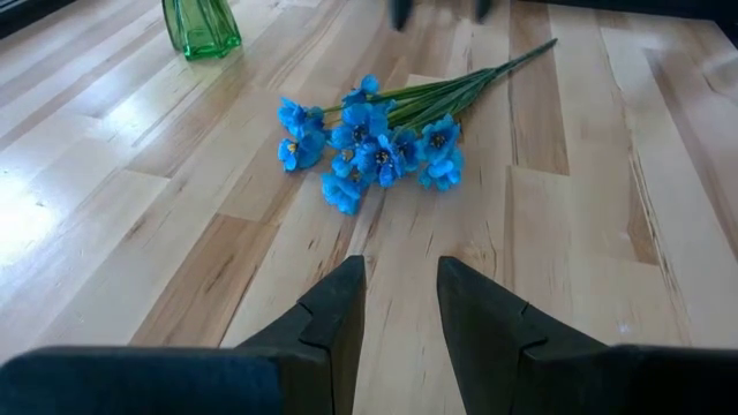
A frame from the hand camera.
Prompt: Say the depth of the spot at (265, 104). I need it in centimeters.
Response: About 30.8cm

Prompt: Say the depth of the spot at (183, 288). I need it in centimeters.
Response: About 19.9cm

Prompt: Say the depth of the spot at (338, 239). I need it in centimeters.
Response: About 22.1cm

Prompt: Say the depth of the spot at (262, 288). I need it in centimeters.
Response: About 20.0cm

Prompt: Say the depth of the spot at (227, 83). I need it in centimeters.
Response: About 32.6cm

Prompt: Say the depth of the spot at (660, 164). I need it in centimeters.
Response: About 26.5cm

